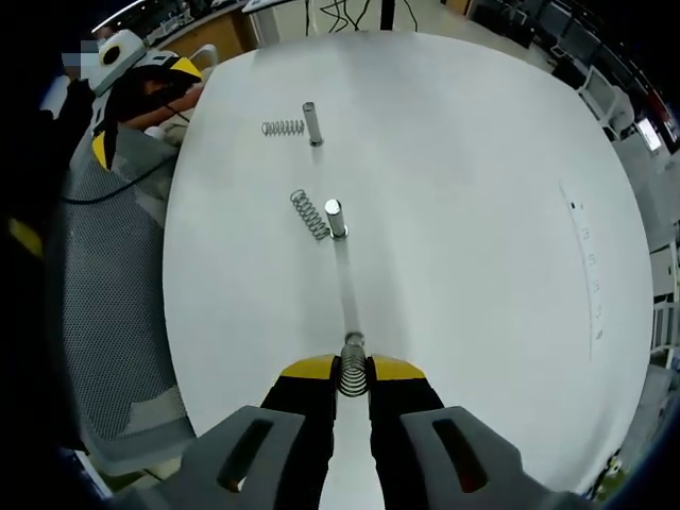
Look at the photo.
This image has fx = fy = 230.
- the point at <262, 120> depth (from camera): 0.25 meters.
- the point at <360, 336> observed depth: 0.19 meters.
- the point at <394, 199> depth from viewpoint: 0.22 meters.
